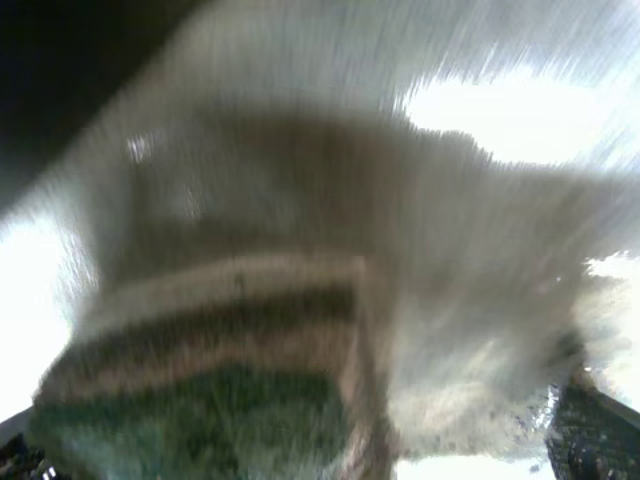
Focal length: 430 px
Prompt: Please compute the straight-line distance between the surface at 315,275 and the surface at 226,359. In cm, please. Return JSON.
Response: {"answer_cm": 2.1}

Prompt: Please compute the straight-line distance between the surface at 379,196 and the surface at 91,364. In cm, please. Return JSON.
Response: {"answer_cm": 5.6}

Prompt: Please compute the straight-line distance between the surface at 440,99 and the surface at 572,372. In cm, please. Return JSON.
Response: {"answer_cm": 6.0}

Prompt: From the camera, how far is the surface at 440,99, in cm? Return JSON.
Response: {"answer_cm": 5.6}

